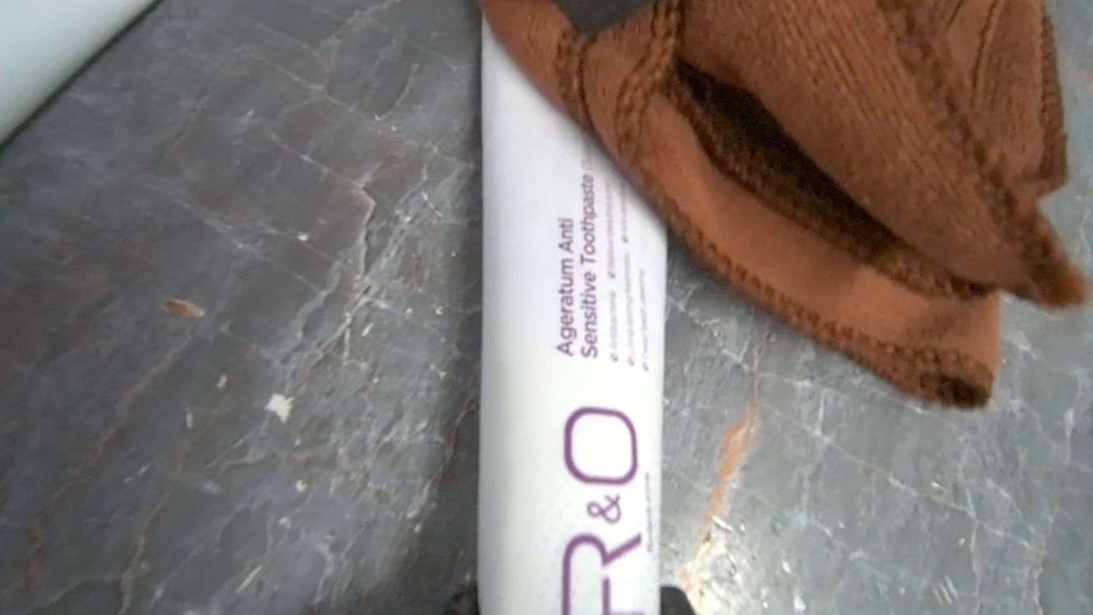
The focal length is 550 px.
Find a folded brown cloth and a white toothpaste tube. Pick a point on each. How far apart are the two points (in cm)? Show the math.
Folded brown cloth: pixel (833, 120), depth ≈ 10.0 cm
White toothpaste tube: pixel (570, 357), depth ≈ 9.4 cm
Offset across the image ≈ 6.3 cm
Depth offset = 10.0 - 9.4 = 0.6 cm
Distance = √(offset across the image² + depth offset²) = √(6.3² + 0.6²) = 6.3 cm
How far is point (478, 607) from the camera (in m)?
0.09
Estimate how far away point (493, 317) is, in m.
0.10
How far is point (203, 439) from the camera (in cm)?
9.8
